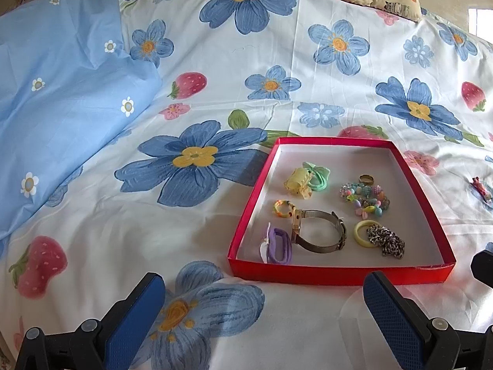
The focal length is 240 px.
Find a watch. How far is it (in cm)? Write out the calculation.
Position in the image: (298, 214)
Endpoints: (292, 228), (346, 234)
Apparent span = √((346 − 292)² + (234 − 228)²) = 54 px
Physical span ≈ 5.9 cm
Distance = focal length × physical span / apparent span = 240 × 5.9 / 54 = 26.2 cm
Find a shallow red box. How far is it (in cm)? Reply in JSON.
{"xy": [413, 207], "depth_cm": 26.4}
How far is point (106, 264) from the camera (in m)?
0.23
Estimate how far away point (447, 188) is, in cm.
30.8
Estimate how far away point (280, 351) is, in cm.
14.4
